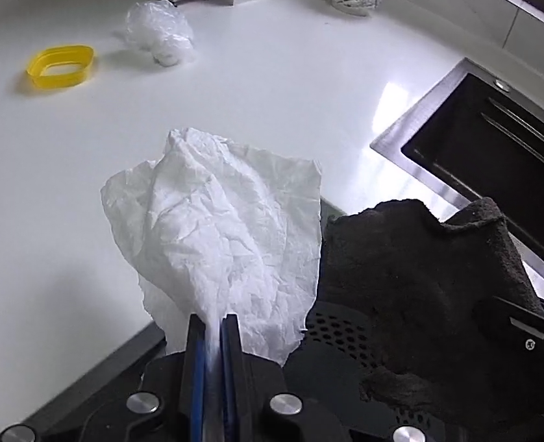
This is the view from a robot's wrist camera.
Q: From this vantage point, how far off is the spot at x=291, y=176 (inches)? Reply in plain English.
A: 6.6 inches.
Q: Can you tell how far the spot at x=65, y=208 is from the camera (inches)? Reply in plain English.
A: It's 10.0 inches away.
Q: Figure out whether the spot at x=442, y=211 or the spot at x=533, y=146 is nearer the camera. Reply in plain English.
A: I'd say the spot at x=442, y=211.
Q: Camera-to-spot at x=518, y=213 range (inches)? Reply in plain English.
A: It's roughly 25.4 inches from the lens.
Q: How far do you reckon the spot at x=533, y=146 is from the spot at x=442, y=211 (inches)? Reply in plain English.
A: Around 16.2 inches.
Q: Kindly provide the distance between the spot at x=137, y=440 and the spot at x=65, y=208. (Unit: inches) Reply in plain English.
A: Somewhere around 9.0 inches.
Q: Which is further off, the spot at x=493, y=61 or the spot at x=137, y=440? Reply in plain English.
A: the spot at x=493, y=61
